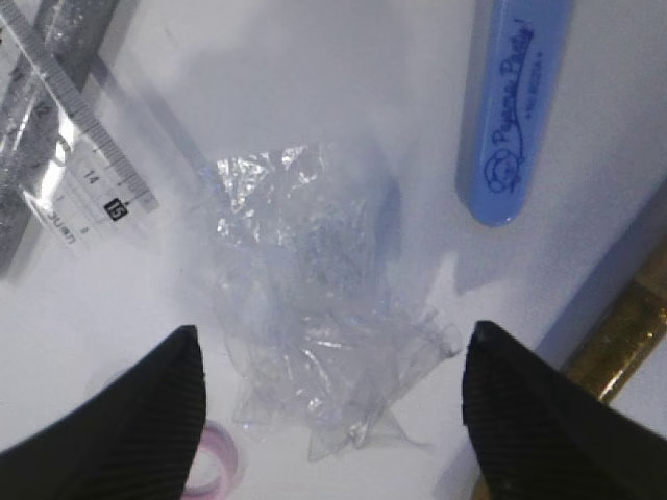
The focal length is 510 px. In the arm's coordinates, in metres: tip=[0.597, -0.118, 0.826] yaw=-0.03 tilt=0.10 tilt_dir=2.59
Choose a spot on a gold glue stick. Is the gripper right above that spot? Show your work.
Gold glue stick: pixel (615, 333)
Where the gripper would land: (338, 274)
Offset right in the image ≈ 0.077 m
Offset up in the image ≈ -0.011 m
Image right, in the arm's axes = (cos(yaw), sin(yaw)) = (cos(-0.03), sin(-0.03)) = (1.000, -0.030)
Image up, in the arm's axes = (-sin(yaw), cos(yaw)) = (0.030, 1.000)
Move = offset right * image right + offset up * image up = 0.077 * (1.000, -0.030) + (-0.011) * (0.030, 1.000) = (0.077, -0.013) m
Goal = tip + move = (0.597, -0.118) + (0.077, -0.013) = (0.674, -0.131) m
Distance to move = sqrt(0.077^2 + (-0.013)^2) = 0.078 m
Lined up (within 0.02 m)? 0.078 >= 0.02, so no
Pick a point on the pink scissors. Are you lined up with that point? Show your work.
Pink scissors: pixel (214, 470)
Where the gripper would land: (338, 274)
Offset right in the image ≈ -0.041 m
Offset up in the image ≈ -0.072 m
Image right, in the arm's axes = (cos(yaw), sin(yaw)) = (cos(-0.03), sin(-0.03)) = (1.000, -0.030)
Image up, in the arm's axes = (-sin(yaw), cos(yaw)) = (0.030, 1.000)
Move = offset right * image right + offset up * image up = -0.041 * (1.000, -0.030) + (-0.072) * (0.030, 1.000) = (-0.043, -0.071) m
Goal = tip + move = (0.597, -0.118) + (-0.043, -0.071) = (0.554, -0.189) m
Distance to move = sqrt((-0.043)^2 + (-0.071)^2) = 0.083 m
Lined up (within 0.02 m)? 0.083 >= 0.02, so no
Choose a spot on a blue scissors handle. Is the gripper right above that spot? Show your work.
Blue scissors handle: pixel (511, 104)
Where the gripper would land: (338, 274)
Offset right in the image ≈ 0.043 m
Offset up in the image ≈ 0.050 m
Image right, in the arm's axes = (cos(yaw), sin(yaw)) = (cos(-0.03), sin(-0.03)) = (1.000, -0.030)
Image up, in the arm's axes = (-sin(yaw), cos(yaw)) = (0.030, 1.000)
Move = offset right * image right + offset up * image up = 0.043 * (1.000, -0.030) + 0.050 * (0.030, 1.000) = (0.044, 0.049) m
Goal = tip + move = (0.597, -0.118) + (0.044, 0.049) = (0.641, -0.069) m
Distance to move = sqrt(0.044^2 + 0.049^2) = 0.066 m
Lined up (within 0.02 m)? 0.066 >= 0.02, so no
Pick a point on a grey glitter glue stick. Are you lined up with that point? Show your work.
Grey glitter glue stick: pixel (79, 44)
Where the gripper would land: (338, 274)
Offset right in the image ≈ -0.067 m
Offset up in the image ≈ 0.063 m
Image right, in the arm's axes = (cos(yaw), sin(yaw)) = (cos(-0.03), sin(-0.03)) = (1.000, -0.030)
Image up, in the arm's axes = (-sin(yaw), cos(yaw)) = (0.030, 1.000)
Move = offset right * image right + offset up * image up = -0.067 * (1.000, -0.030) + 0.063 * (0.030, 1.000) = (-0.065, 0.065) m
Goal = tip + move = (0.597, -0.118) + (-0.065, 0.065) = (0.532, -0.053) m
Distance to move = sqrt((-0.065)^2 + 0.065^2) = 0.092 m
Lined up (within 0.02 m)? 0.092 >= 0.02, so no
